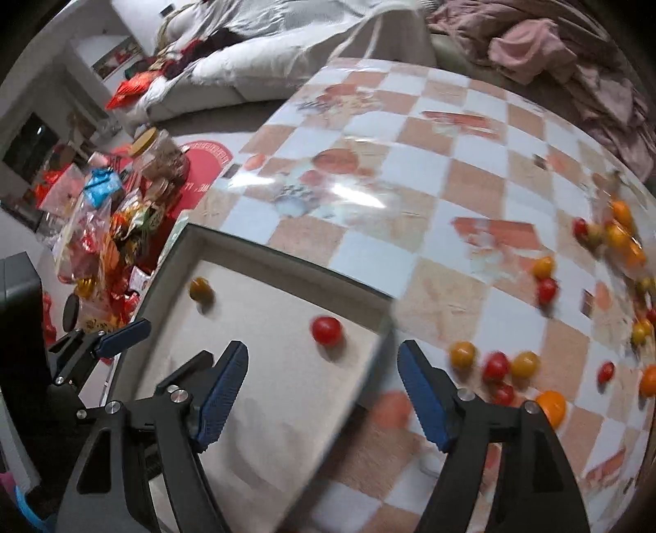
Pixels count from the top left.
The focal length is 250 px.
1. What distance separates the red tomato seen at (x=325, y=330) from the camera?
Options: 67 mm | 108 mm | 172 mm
172 mm
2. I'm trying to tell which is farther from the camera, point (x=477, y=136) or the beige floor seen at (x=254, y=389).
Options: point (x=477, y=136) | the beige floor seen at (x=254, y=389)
point (x=477, y=136)
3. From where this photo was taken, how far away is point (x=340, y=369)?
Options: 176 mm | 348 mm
176 mm
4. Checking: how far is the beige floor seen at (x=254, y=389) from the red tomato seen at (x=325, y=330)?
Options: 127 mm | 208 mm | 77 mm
77 mm
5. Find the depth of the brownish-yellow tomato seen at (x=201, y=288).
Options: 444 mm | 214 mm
214 mm
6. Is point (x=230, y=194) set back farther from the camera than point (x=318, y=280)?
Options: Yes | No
Yes
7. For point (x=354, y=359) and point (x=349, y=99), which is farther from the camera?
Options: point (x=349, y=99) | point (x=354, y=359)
point (x=349, y=99)
